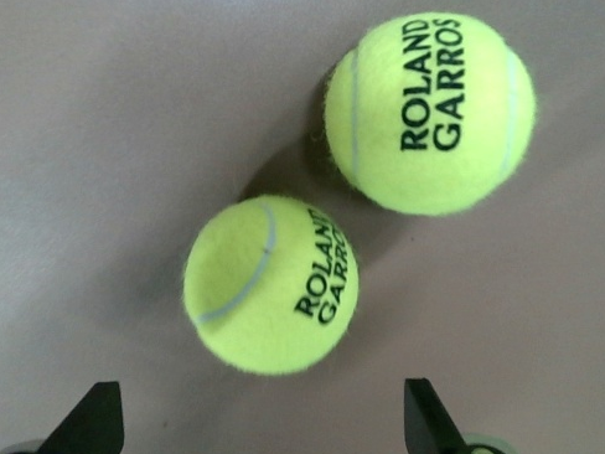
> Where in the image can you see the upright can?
Can't see any upright can.
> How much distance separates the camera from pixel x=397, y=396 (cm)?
26.1 cm.
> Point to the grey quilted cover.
Grey quilted cover not found.
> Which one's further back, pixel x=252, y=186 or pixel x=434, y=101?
Pixel x=252, y=186.
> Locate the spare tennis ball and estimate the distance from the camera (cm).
x=432, y=113, 14.1 cm
